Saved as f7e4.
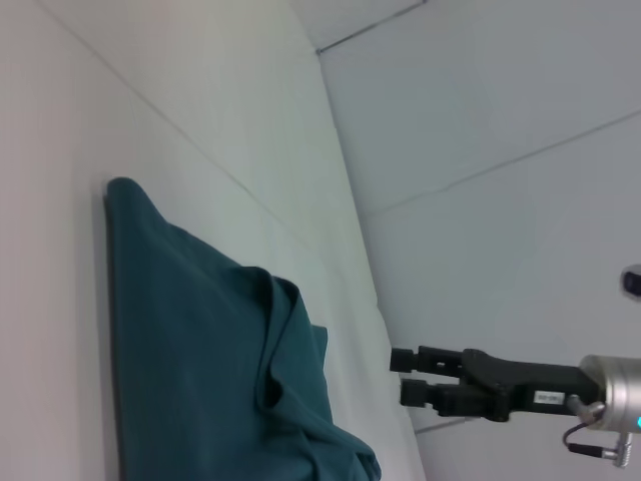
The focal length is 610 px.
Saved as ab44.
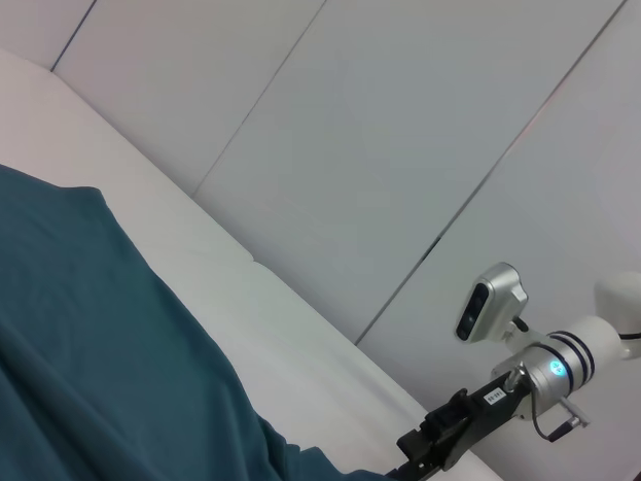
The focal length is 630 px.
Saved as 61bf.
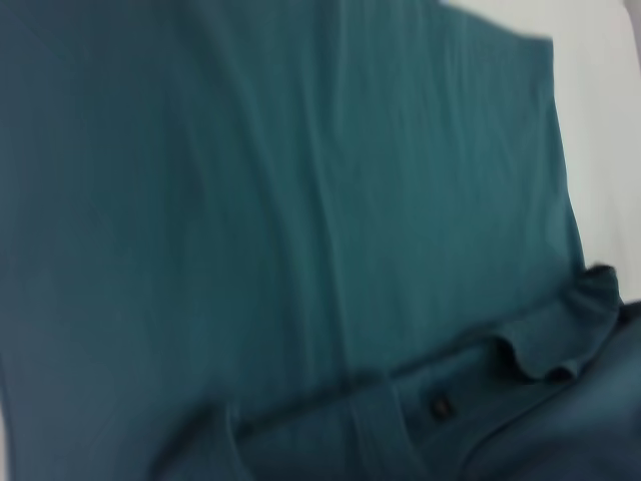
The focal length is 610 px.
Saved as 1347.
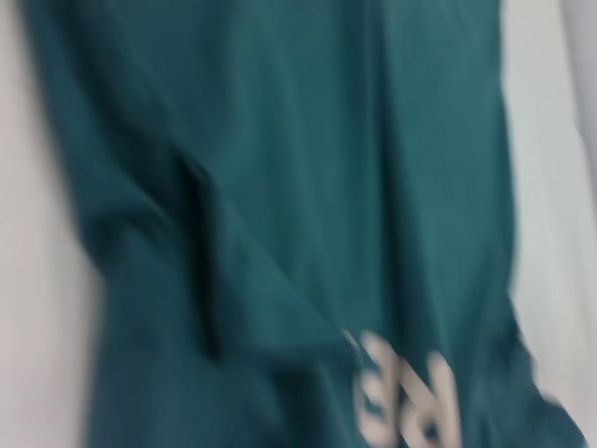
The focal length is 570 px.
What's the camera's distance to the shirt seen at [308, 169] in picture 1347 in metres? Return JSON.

{"value_m": 0.292}

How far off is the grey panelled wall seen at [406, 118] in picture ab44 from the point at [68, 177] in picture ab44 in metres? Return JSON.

{"value_m": 0.481}

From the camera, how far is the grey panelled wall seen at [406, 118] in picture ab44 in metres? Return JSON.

{"value_m": 0.941}

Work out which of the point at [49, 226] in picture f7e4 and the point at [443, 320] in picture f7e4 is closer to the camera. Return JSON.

{"value": "point at [49, 226] in picture f7e4"}

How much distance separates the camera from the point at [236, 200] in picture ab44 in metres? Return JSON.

{"value_m": 1.040}

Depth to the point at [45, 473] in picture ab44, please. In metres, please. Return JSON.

{"value_m": 0.325}

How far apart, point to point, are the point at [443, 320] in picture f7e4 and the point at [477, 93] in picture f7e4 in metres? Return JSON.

{"value_m": 0.404}

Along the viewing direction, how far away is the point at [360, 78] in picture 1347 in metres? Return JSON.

{"value_m": 0.349}

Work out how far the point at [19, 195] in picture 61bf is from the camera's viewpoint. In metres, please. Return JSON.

{"value_m": 0.230}

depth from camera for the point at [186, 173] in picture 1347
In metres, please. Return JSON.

{"value_m": 0.220}

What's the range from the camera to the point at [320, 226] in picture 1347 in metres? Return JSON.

{"value_m": 0.288}

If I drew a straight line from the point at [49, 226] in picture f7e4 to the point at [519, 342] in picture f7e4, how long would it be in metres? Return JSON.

{"value_m": 0.772}

